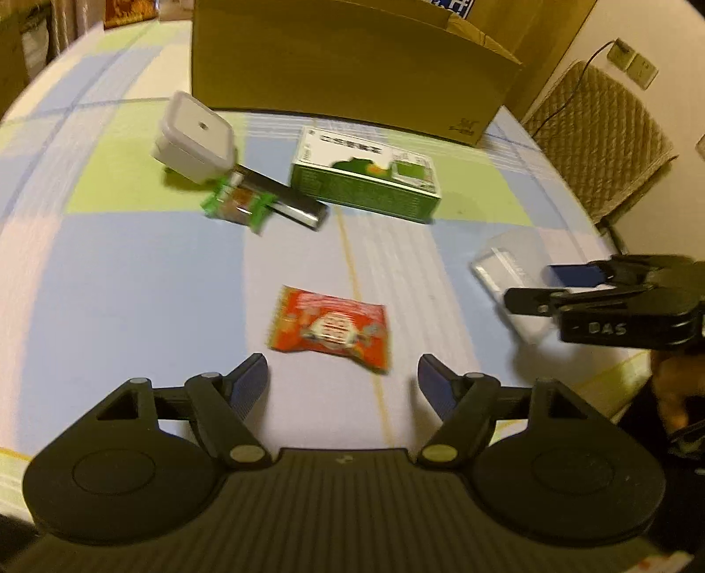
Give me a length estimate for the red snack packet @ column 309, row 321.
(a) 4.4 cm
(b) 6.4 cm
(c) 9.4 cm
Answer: (b) 6.4 cm
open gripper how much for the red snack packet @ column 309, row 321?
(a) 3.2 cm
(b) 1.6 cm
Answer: (a) 3.2 cm
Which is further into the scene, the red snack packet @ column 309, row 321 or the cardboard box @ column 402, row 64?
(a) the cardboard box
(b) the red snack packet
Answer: (a) the cardboard box
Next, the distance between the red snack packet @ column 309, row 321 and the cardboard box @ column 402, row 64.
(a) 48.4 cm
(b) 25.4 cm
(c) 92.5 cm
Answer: (b) 25.4 cm
